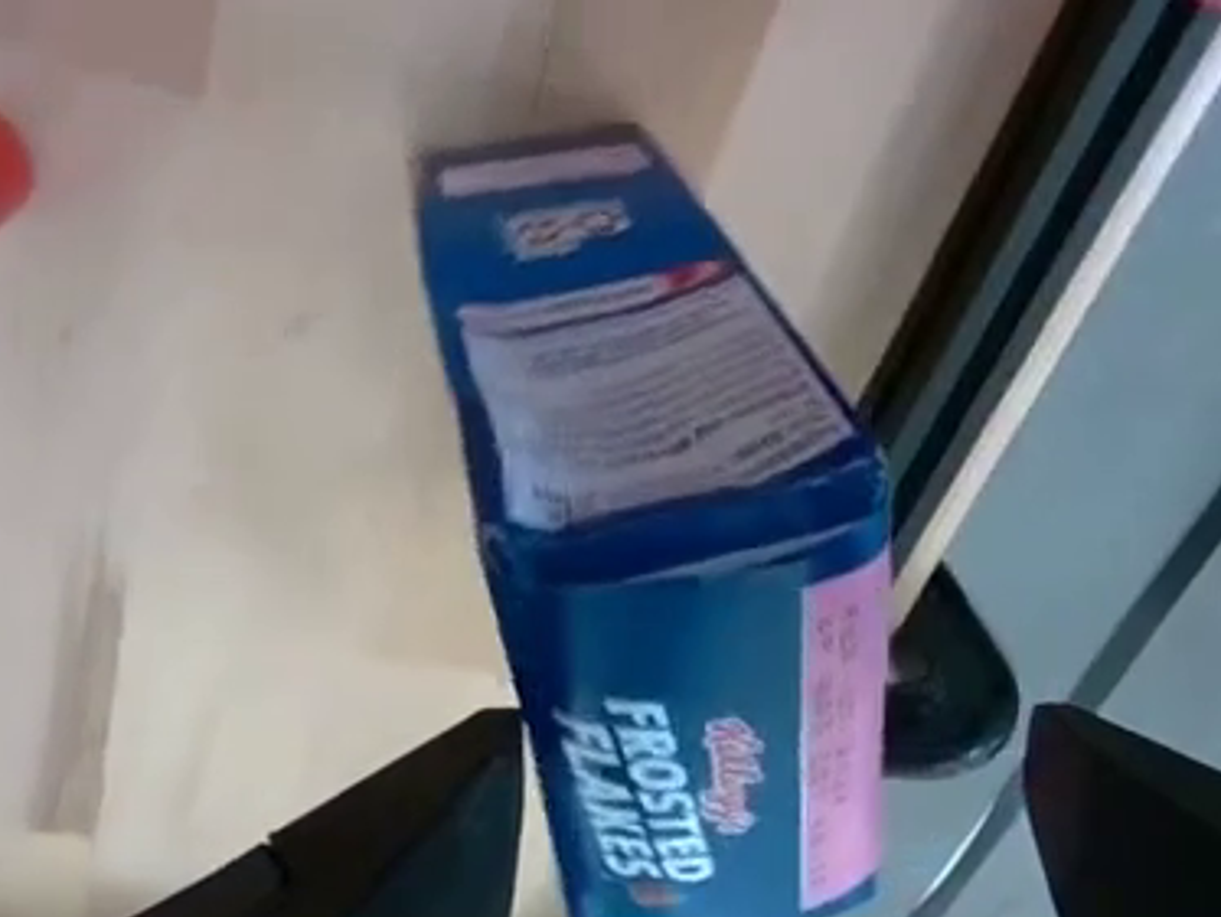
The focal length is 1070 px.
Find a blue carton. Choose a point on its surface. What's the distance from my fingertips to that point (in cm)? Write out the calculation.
Where the fingertips would meet: pixel (806, 767), depth ≈ 10.9 cm
Blue carton: pixel (677, 621), depth ≈ 10.0 cm
Ahead = object depth − fingertip depth = 10.0 − 10.9 = -0.9 cm
Right of the fingertips ≈ -1.3 cm
Down from the fingertips ≈ -1.5 cm
Total distance = √(ahead² + right² + down²) = √((-0.9)² + (-1.3)² + (-1.5)²) = 2.2 cm
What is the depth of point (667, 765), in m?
0.111
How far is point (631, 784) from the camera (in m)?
0.112
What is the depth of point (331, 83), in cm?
17.8
